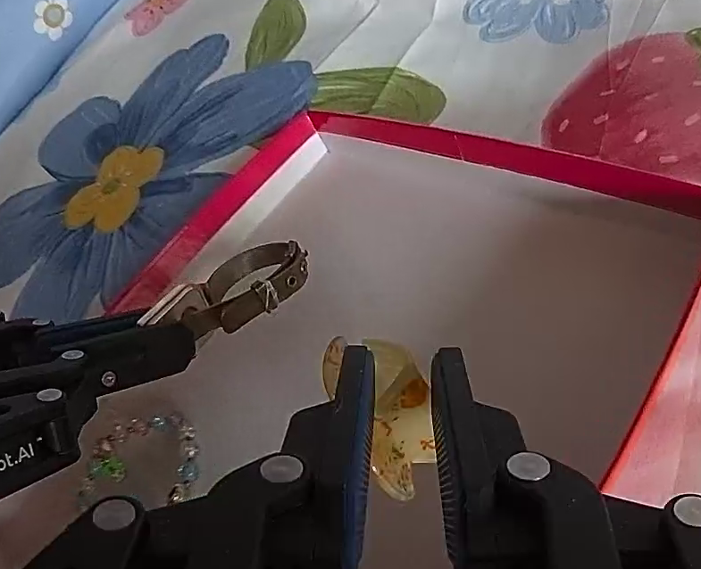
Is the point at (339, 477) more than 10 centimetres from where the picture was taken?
No.

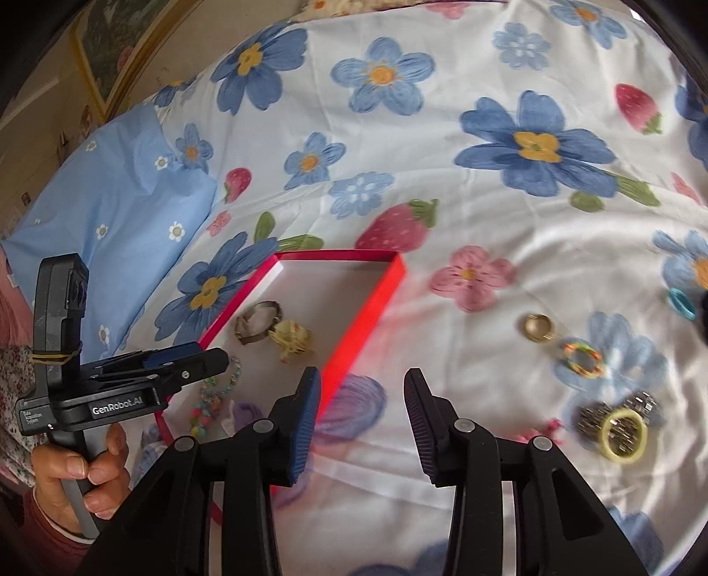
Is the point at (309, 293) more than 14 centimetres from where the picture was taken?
Yes.

